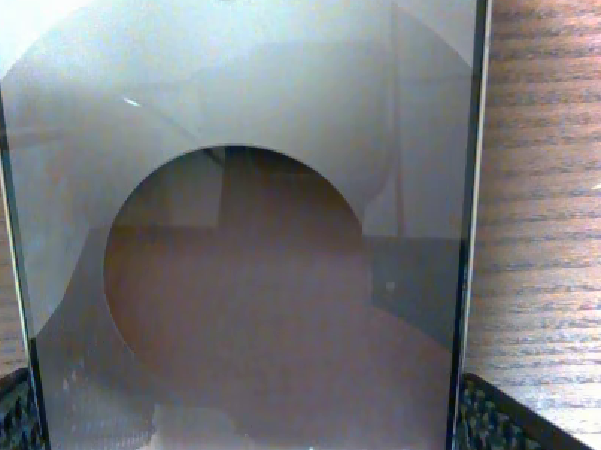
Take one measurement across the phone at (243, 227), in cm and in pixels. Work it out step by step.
Real size ≈ 7.6 cm
Endpoints: (10, 229), (473, 226)
Size in the image = √((473 − 10)² + (229 − 226)²) = 463 px
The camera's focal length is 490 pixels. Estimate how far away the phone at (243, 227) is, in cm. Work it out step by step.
Distance = focal length × real size / size in the image = 490 × 7.6 / 463 = 8.0 cm
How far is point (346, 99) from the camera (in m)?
0.074
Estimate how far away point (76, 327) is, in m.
0.083
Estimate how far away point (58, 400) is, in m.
0.087
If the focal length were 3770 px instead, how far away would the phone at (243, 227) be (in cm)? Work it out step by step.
Distance = focal length × real size / size in the image = 3770 × 7.6 / 463 = 61.9 cm
